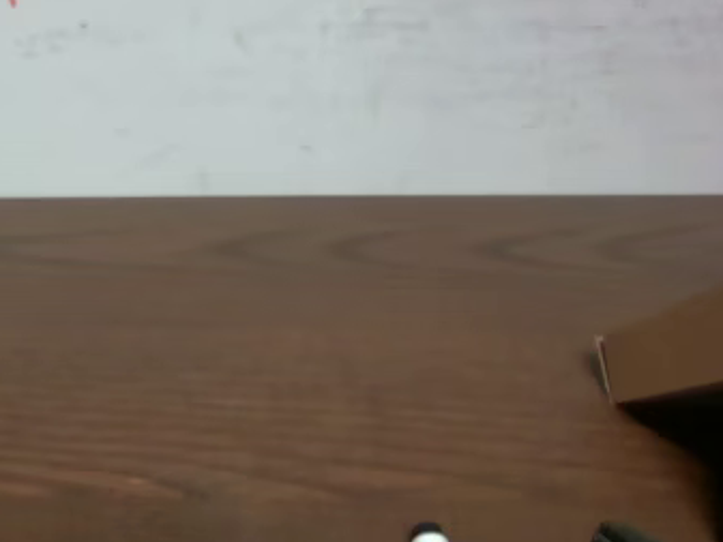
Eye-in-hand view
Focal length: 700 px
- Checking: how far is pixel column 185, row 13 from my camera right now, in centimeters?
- Roughly 51.4 cm.
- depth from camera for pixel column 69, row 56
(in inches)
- The camera is 20.5 in from pixel column 69, row 56.
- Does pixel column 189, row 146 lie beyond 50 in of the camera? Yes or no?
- no
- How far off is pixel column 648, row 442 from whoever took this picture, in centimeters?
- 37.0 cm from the camera.
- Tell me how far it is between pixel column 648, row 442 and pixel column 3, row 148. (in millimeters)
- About 514 mm.
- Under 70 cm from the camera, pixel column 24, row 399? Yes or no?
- yes
